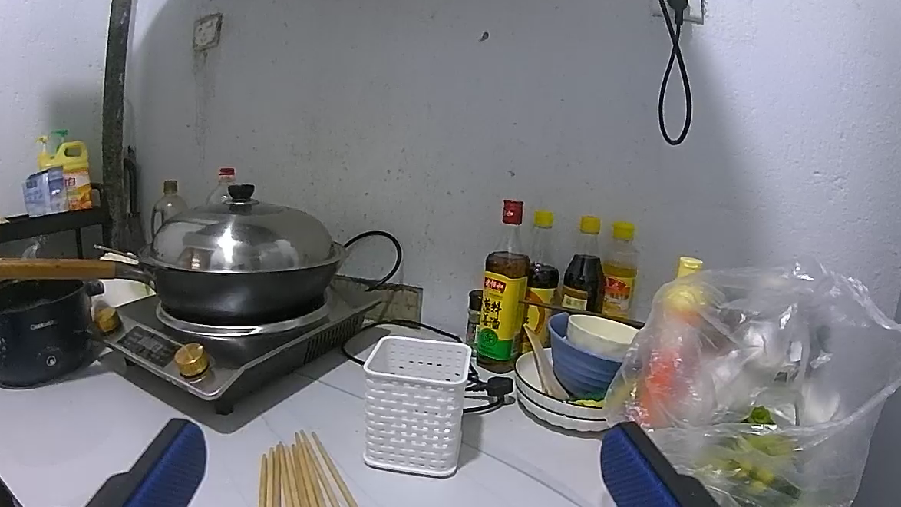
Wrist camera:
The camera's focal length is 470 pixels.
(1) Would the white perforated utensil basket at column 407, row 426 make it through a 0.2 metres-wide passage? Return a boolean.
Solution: True
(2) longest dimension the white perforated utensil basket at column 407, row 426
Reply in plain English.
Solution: Best guess, 0.151 metres.
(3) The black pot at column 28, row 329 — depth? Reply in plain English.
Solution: Roughly 0.520 metres.
